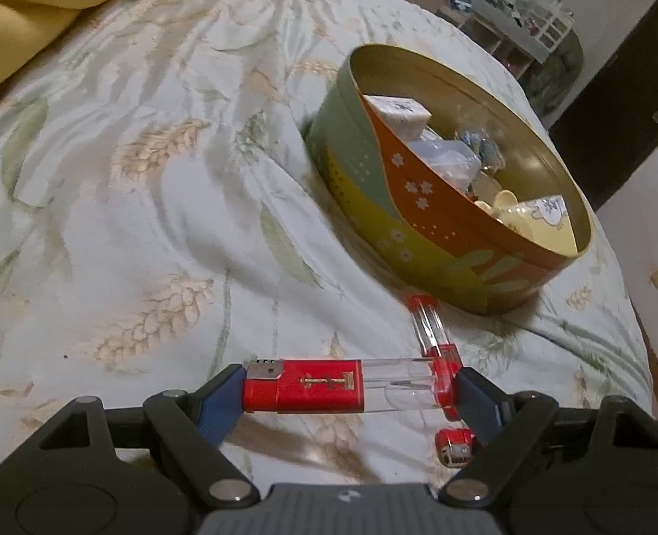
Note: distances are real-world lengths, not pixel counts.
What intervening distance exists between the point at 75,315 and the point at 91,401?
8.4cm

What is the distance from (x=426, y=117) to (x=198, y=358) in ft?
0.75

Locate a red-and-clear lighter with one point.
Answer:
(337, 385)

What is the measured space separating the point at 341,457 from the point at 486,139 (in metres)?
0.37

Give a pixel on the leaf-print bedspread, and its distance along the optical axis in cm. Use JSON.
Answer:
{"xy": [136, 201], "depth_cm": 20.2}

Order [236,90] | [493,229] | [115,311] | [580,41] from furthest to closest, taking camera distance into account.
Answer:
1. [580,41]
2. [236,90]
3. [493,229]
4. [115,311]

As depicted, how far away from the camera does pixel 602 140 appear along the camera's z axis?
2195mm

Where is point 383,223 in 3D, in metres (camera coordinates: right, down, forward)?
(0.036, -0.029, 0.265)

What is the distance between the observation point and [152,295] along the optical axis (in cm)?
18.0

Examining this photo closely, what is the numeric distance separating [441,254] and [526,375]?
119 millimetres

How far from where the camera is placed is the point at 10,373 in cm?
12.3

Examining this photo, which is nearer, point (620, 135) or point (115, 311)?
point (115, 311)

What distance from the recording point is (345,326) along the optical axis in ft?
0.75

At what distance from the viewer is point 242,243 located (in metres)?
0.22

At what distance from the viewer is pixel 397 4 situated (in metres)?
0.78

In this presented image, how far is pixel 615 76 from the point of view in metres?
2.12

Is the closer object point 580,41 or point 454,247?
point 454,247

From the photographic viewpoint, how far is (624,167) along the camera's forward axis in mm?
1991

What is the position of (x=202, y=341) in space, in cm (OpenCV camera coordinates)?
(-6.0, 3.4, 18.1)
